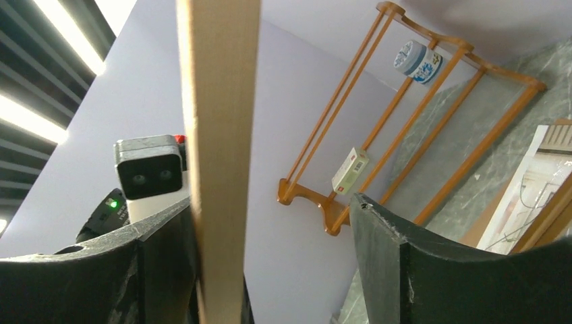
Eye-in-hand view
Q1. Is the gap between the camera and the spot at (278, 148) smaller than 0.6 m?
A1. no

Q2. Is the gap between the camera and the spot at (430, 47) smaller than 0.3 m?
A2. no

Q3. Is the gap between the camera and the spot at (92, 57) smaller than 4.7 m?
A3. yes

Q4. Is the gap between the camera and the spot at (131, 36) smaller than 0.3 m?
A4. no

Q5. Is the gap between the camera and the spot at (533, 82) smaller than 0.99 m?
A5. yes

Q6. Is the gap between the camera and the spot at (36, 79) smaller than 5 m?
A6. yes

